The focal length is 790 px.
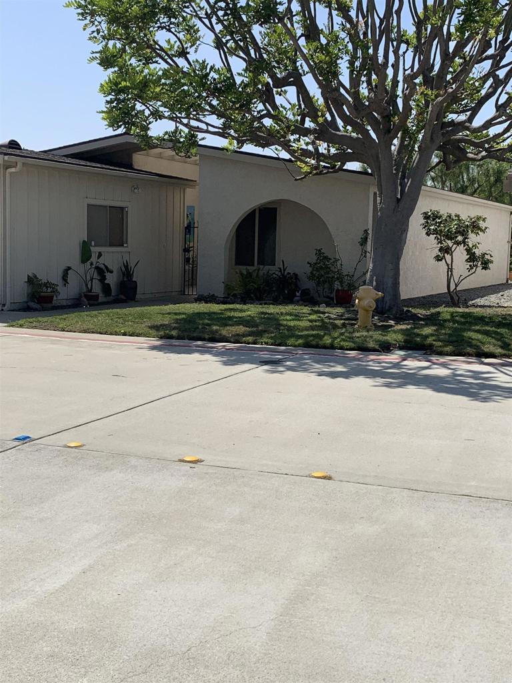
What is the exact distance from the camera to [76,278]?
1752cm

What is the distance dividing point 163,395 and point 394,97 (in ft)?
30.1

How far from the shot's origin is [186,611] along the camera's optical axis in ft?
11.0

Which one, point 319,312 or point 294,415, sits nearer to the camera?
point 294,415

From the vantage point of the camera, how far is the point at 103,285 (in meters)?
18.1

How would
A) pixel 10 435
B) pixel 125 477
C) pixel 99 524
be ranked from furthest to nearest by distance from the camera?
pixel 10 435
pixel 125 477
pixel 99 524

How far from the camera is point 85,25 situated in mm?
13578

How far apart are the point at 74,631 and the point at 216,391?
4.85 meters

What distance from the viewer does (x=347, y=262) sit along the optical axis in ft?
56.5

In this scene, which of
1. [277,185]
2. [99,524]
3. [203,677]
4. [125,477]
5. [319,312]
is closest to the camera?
[203,677]

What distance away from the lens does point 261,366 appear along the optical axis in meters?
9.62

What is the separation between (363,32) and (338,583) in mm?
12497

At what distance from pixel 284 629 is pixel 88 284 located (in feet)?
50.2

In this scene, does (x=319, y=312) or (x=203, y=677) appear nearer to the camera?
(x=203, y=677)

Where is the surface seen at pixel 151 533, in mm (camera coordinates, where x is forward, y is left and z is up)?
(4215, 563, -1027)

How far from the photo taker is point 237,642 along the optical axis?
3.10 meters

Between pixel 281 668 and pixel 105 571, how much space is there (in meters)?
1.15

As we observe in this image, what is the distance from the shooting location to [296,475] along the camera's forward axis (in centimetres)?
526

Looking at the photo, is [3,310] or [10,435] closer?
[10,435]

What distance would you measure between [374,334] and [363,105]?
16.0 ft

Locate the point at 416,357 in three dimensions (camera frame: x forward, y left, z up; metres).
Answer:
(10.38, -2.12, -0.22)

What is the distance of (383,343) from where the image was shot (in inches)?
438

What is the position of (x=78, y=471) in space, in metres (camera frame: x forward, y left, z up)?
(5.24, 1.18, -0.87)
